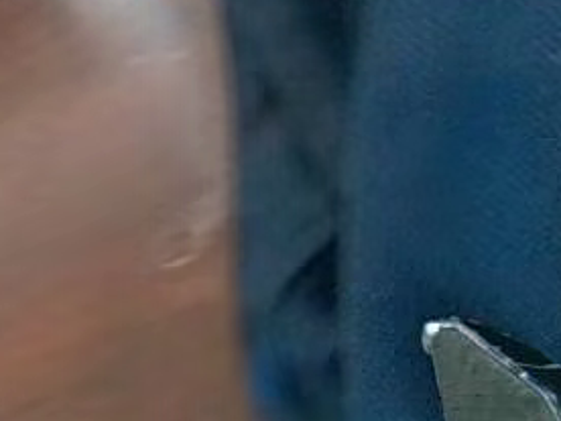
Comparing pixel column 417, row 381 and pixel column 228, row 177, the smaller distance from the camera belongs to pixel column 417, row 381.
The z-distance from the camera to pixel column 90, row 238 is 9.2 inches.
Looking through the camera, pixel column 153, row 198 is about 9.4 inches away.
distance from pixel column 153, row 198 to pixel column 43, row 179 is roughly 1.9 inches
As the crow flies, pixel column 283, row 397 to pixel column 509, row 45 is 3.8 inches.
